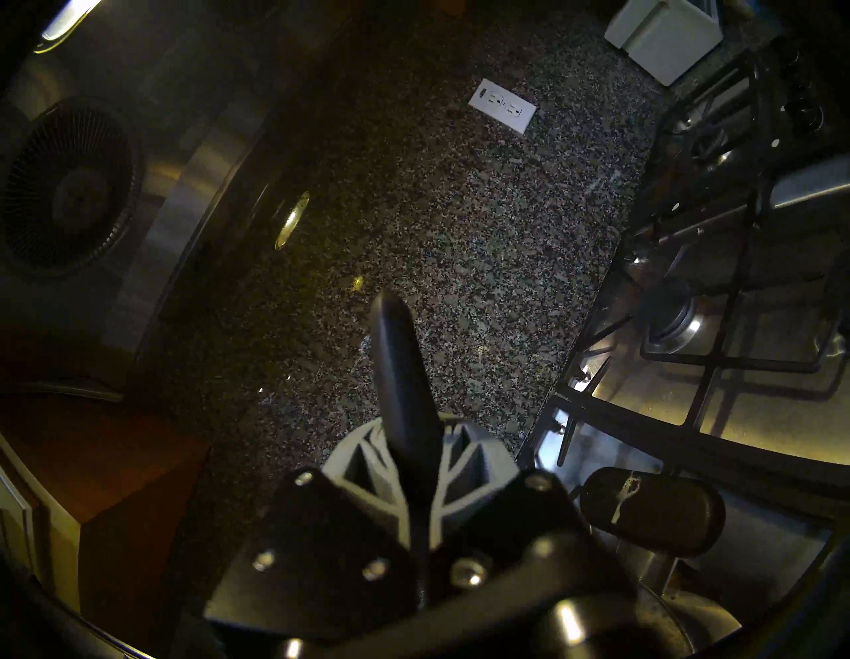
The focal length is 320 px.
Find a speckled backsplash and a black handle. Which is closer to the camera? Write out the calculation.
Speckled backsplash: pixel (458, 229), depth ≈ 53.2 cm
Black handle: pixel (404, 381), depth ≈ 10.8 cm
Depths: 10.8 < 53.2
Closer: black handle
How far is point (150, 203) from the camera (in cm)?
39.0
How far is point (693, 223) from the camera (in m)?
0.347
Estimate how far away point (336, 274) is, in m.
0.513
